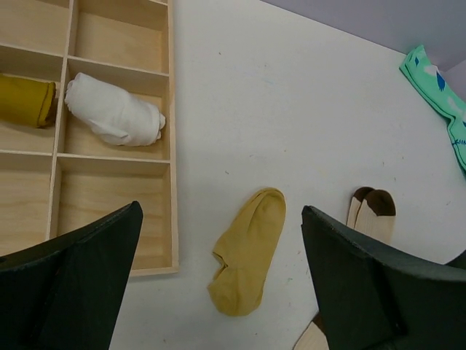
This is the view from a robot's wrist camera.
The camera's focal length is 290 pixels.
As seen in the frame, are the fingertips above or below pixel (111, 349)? above
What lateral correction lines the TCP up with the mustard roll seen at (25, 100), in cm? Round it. left: 20cm
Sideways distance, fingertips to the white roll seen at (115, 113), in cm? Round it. left: 12cm
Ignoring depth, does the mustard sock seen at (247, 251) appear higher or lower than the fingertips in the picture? lower
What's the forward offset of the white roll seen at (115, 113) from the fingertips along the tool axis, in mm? 155mm
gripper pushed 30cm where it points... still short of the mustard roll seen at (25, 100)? no
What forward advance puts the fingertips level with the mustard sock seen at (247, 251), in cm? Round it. 7cm
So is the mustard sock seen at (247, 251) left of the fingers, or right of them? right
